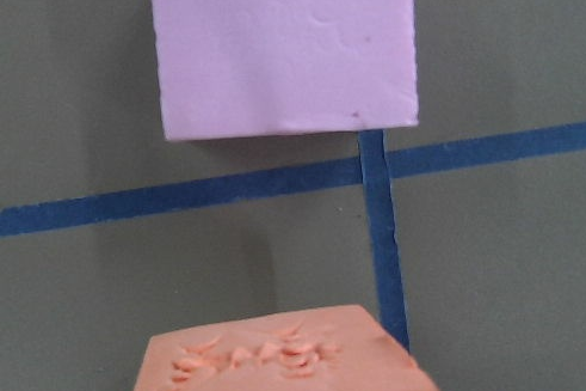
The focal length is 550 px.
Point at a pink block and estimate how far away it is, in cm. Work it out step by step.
Position in the image: (284, 6)
Edges: (156, 25), (412, 13)
Size in pixels = √((412 - 156)² + (25 - 13)²) = 256 px
Real size ≈ 6.0 cm
Depth = focal length · real size / size in pixels = 550 · 6.0 / 256 = 12.9 cm
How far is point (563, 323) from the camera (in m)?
0.201
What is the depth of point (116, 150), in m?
0.187
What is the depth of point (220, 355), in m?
0.131
